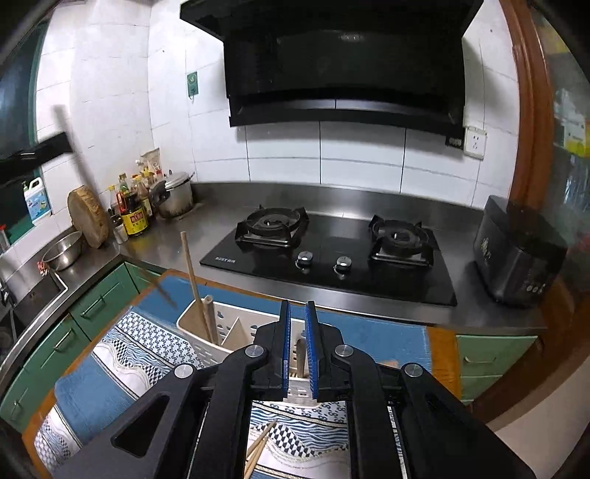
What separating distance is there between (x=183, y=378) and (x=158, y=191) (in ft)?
3.365

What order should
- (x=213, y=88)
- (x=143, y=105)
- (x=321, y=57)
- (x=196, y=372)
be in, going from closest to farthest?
(x=196, y=372) < (x=321, y=57) < (x=213, y=88) < (x=143, y=105)

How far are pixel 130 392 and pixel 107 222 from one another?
2.724 feet

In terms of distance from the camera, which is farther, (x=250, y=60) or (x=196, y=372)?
(x=250, y=60)

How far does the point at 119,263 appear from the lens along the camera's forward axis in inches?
29.60

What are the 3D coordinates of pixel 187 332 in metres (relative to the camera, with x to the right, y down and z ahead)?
(-0.134, 0.101, 0.249)

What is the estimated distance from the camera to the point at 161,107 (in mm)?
911

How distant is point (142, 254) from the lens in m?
0.741

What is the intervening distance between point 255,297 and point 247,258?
0.636 ft

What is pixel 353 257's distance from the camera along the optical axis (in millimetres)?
657

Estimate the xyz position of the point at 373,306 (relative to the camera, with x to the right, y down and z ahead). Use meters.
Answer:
(0.184, 0.129, 0.492)

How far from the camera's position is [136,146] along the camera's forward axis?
94.1cm

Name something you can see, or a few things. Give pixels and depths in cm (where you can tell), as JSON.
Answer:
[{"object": "black two-burner hob", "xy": [332, 258]}, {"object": "steel bowl", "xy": [62, 250]}, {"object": "wooden stick", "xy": [300, 354]}, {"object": "pot", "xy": [175, 198], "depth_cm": 95.5}, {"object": "round chopping board", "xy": [88, 217]}, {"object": "rice cooker", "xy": [516, 250]}]

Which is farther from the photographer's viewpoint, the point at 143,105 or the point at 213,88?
the point at 143,105

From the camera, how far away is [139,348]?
36.6cm

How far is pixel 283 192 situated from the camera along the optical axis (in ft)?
3.127

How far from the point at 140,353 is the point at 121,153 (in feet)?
3.526

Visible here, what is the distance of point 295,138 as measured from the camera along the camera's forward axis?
837 millimetres
